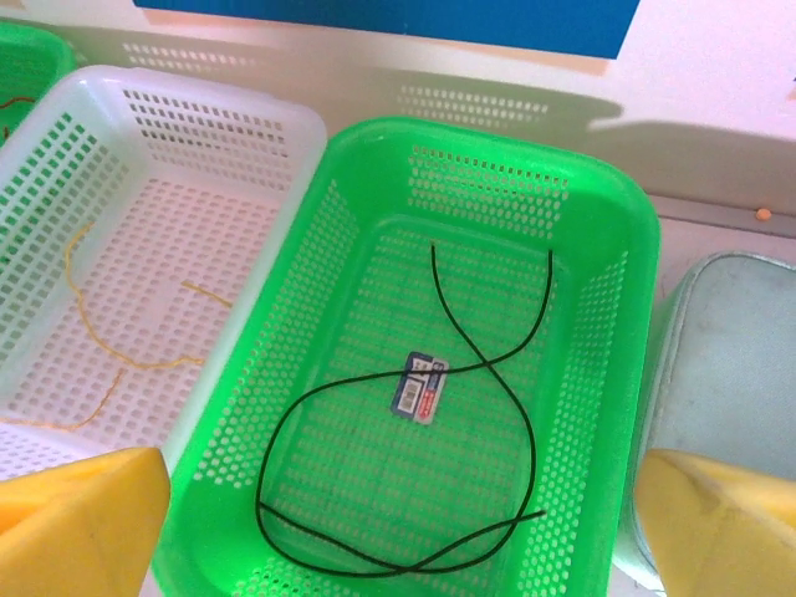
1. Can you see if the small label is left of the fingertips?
No
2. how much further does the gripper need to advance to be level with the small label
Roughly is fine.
About 10 inches
